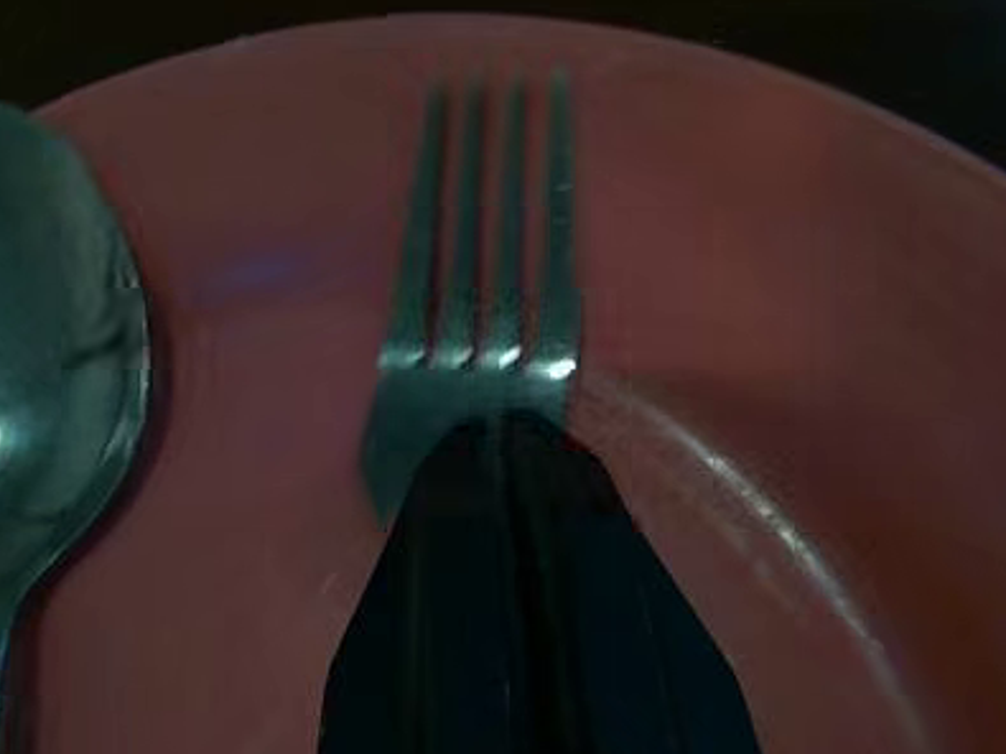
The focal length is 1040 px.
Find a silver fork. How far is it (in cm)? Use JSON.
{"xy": [441, 378], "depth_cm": 11.6}
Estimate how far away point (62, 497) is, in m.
0.112
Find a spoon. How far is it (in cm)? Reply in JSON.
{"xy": [6, 322], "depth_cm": 12.1}
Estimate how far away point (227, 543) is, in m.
0.114
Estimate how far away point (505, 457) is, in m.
0.081
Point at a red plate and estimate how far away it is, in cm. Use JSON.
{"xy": [887, 406], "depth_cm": 10.9}
